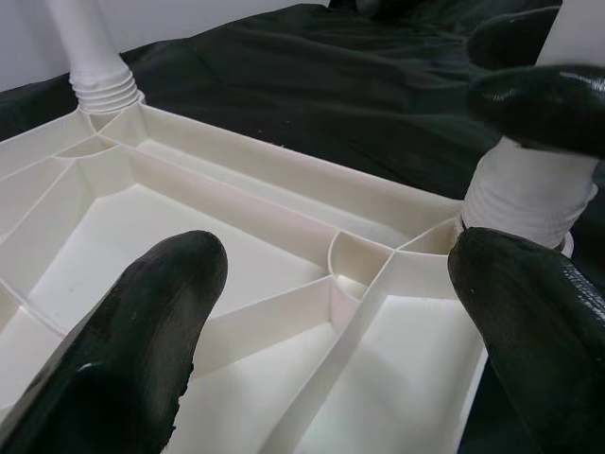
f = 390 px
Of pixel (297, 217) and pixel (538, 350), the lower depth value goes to pixel (538, 350).
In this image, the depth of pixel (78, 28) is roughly 0.254m.
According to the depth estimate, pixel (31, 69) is 0.407m from the camera.
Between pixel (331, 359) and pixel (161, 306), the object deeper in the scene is pixel (331, 359).
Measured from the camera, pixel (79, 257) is 0.214m away.
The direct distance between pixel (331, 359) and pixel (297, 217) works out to 0.084m.
